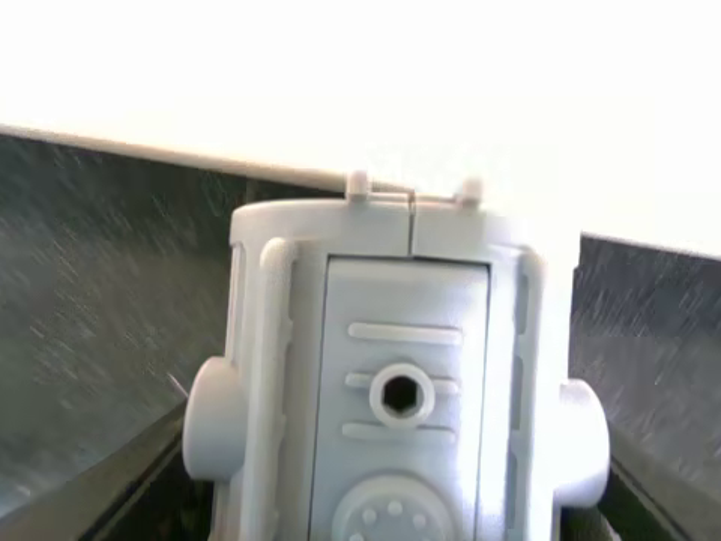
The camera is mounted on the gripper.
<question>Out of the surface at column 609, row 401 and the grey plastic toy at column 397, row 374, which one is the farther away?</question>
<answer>surface at column 609, row 401</answer>
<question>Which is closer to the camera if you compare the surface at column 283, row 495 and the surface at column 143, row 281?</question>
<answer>surface at column 283, row 495</answer>
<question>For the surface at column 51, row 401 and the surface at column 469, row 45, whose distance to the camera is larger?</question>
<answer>surface at column 51, row 401</answer>
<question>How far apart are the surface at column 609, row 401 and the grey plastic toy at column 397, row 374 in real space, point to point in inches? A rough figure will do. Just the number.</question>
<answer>7</answer>
